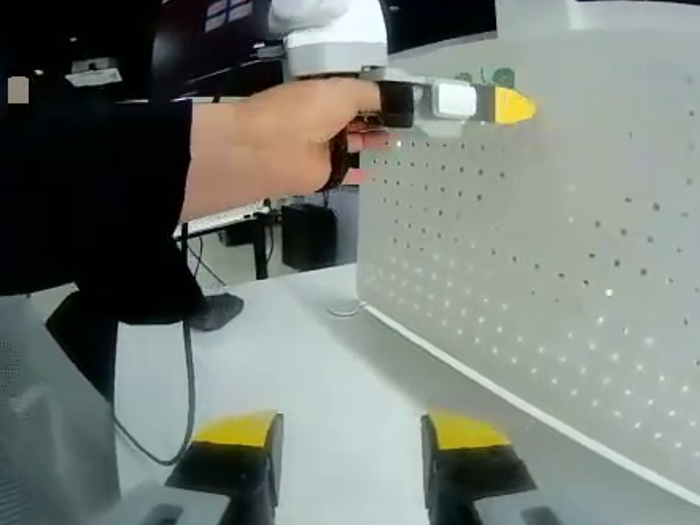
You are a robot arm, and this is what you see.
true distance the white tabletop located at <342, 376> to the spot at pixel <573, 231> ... 285mm
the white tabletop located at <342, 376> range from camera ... 372mm
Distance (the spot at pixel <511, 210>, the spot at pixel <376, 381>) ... 232mm
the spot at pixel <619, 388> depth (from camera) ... 208mm
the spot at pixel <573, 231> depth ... 241mm
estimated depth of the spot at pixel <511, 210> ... 293mm
